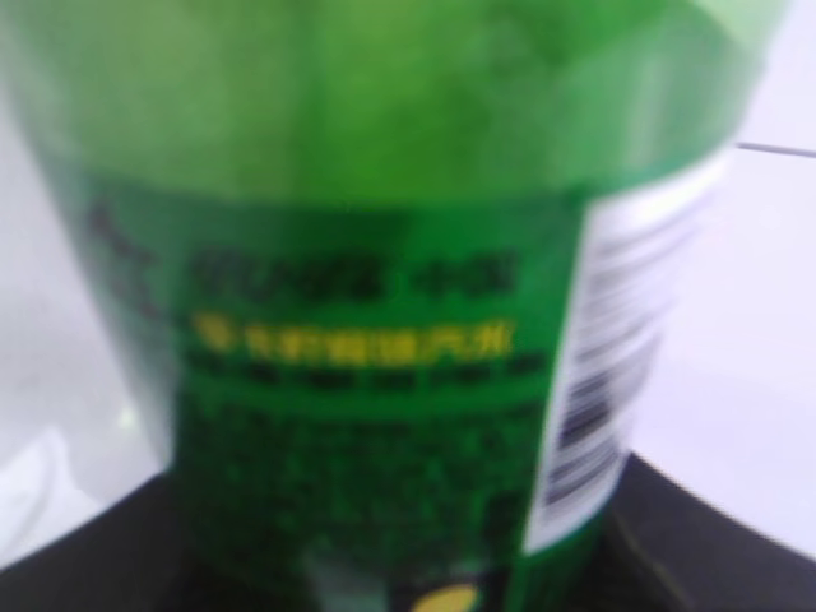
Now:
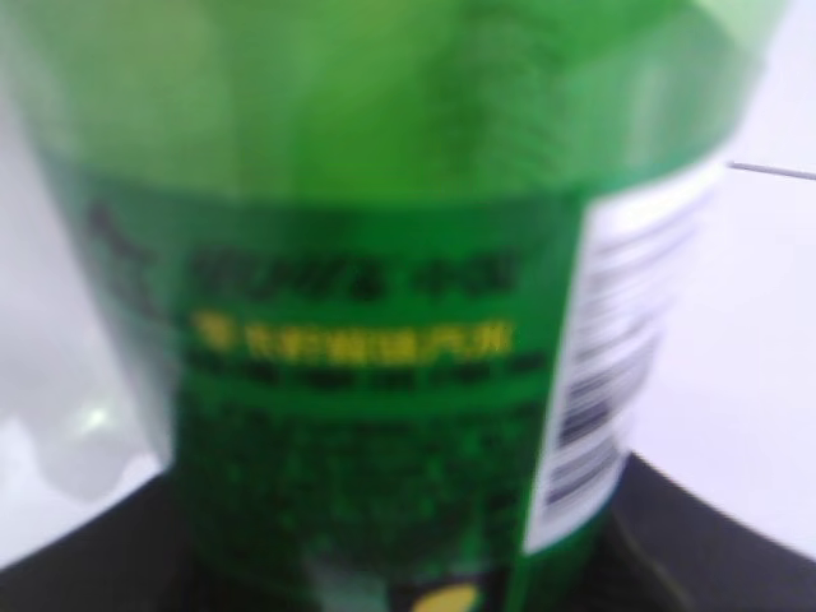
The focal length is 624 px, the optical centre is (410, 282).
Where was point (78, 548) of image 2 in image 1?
on the gripper
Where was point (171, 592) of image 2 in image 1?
on the gripper
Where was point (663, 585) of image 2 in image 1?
on the gripper
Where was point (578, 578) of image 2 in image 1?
on the gripper
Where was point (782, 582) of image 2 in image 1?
on the gripper
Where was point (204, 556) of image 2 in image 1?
on the gripper
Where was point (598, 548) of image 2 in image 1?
on the gripper
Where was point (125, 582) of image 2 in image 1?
on the gripper
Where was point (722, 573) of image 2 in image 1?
on the gripper
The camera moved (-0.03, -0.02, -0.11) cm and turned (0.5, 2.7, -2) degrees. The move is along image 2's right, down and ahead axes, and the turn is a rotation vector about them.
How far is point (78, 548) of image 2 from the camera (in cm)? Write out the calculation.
Match in image 1: it moves with the camera, so can't triangulate
Depth: about 6.5 cm
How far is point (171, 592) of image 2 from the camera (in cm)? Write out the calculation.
Match in image 1: it moves with the camera, so can't triangulate
Depth: about 5.7 cm
